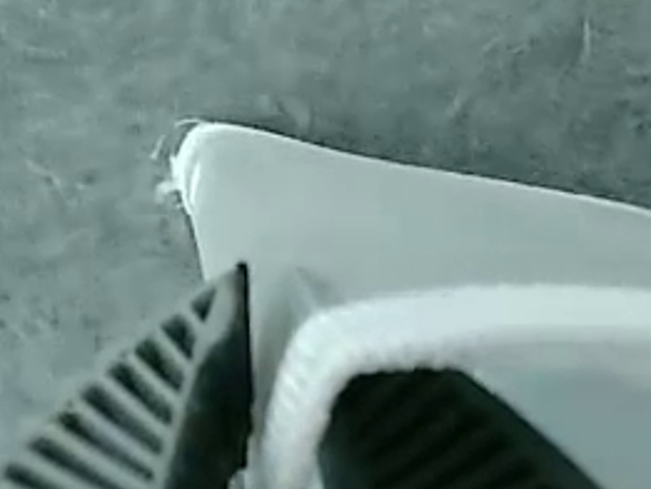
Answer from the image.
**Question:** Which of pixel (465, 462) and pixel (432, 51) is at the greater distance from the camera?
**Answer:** Pixel (432, 51).

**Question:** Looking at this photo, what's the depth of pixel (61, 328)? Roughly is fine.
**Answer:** 33 cm.

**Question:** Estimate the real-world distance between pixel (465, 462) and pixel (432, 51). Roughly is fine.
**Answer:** 28 cm.

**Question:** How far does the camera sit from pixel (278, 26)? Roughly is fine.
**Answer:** 37 cm.

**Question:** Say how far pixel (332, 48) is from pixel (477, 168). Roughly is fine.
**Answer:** 6 cm.

